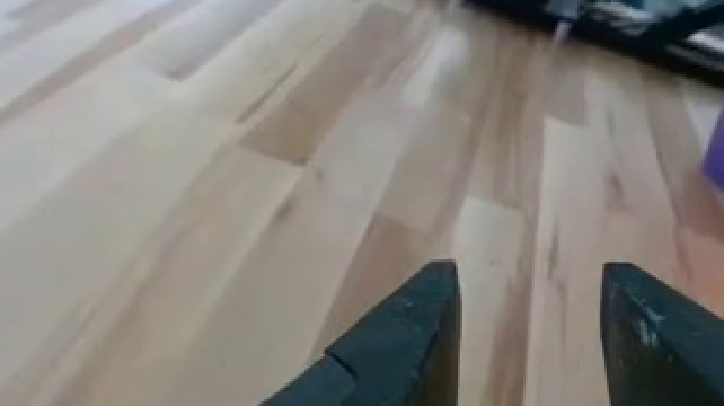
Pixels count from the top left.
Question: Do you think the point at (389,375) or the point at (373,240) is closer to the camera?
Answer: the point at (389,375)

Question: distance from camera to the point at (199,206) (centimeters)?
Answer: roughly 36.0 cm

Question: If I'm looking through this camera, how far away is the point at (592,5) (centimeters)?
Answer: roughly 72.2 cm

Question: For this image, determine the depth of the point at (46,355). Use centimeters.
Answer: roughly 27.5 cm

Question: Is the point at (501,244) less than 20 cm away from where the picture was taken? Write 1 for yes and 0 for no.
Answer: 0

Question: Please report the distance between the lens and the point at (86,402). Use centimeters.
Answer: roughly 26.3 cm

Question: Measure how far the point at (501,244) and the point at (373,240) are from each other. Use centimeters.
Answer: roughly 7.2 cm

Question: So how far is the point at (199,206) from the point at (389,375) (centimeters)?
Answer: roughly 30.0 cm

